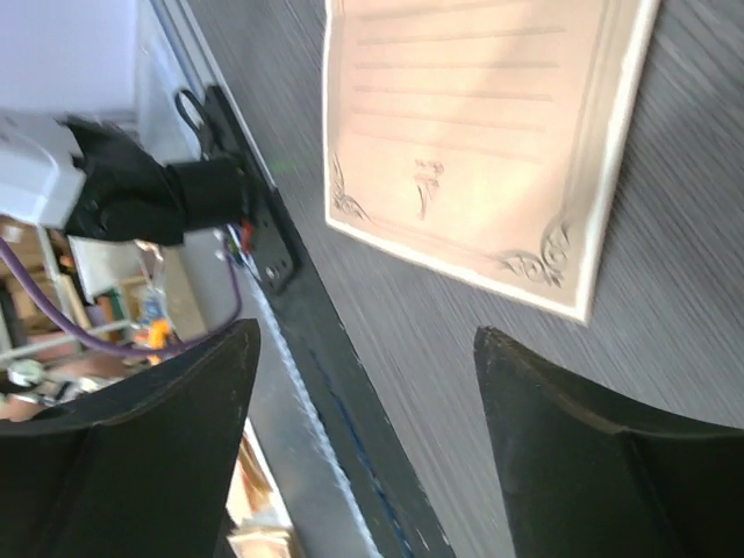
fingers to the paper at (477,115) how far Answer: I'd put it at 121mm.
